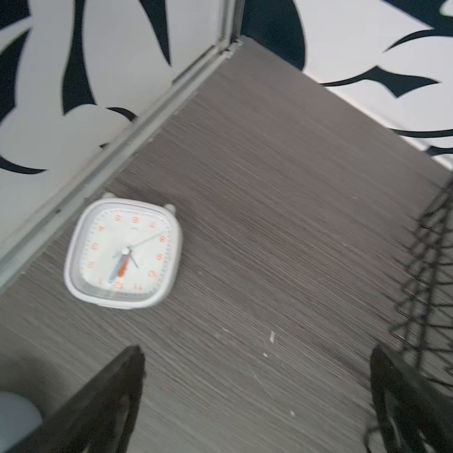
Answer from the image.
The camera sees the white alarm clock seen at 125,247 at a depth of 238 millimeters.
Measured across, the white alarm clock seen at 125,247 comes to 95 millimeters.
